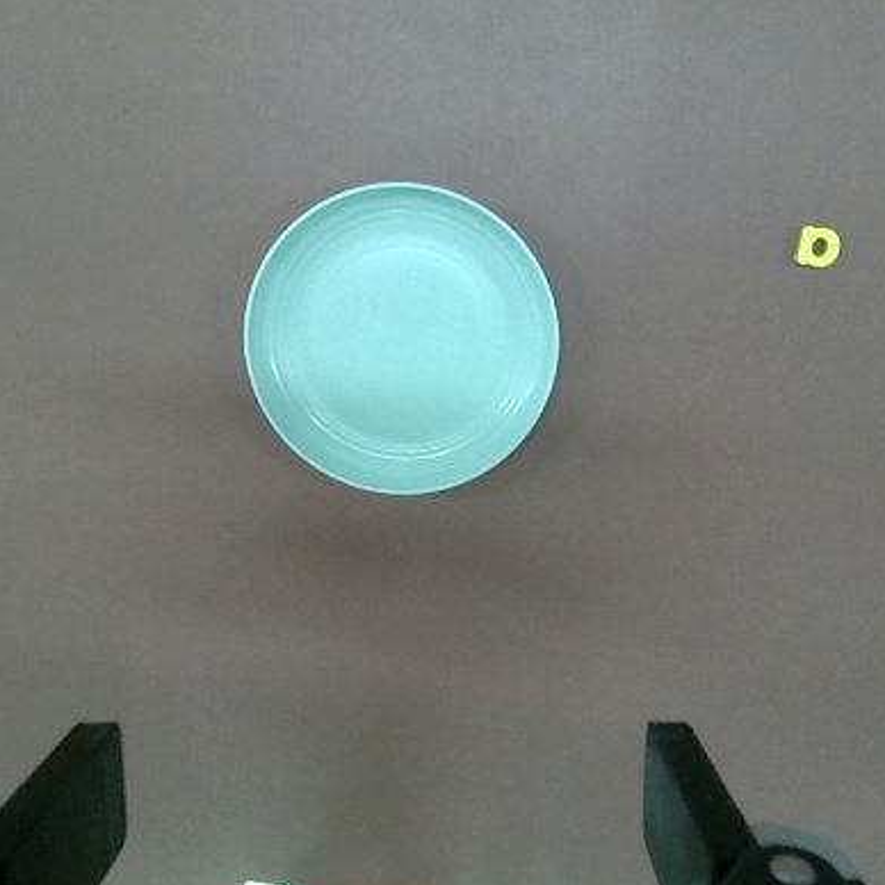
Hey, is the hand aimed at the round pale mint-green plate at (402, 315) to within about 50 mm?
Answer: no
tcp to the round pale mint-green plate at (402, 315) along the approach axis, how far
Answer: about 41.2 cm
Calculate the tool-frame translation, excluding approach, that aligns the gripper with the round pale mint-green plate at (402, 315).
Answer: left: 1.6 cm / up: 8.5 cm
